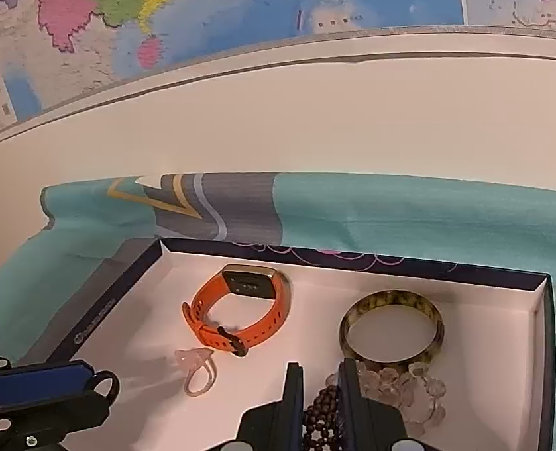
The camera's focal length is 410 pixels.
Report the depth value at pixel (x=77, y=426). (Unit: inches) No need to be exact. 6
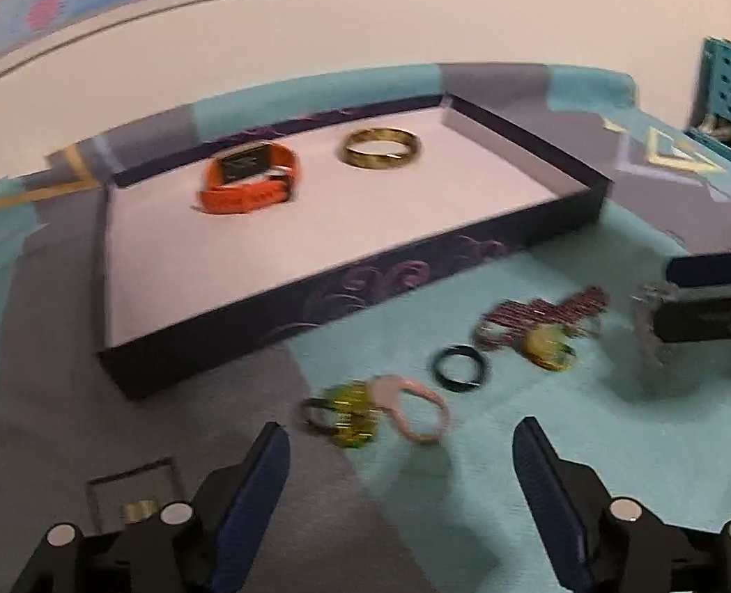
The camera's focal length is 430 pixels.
Report the depth value at pixel (x=56, y=473). (Unit: inches) No need to be exact. 5
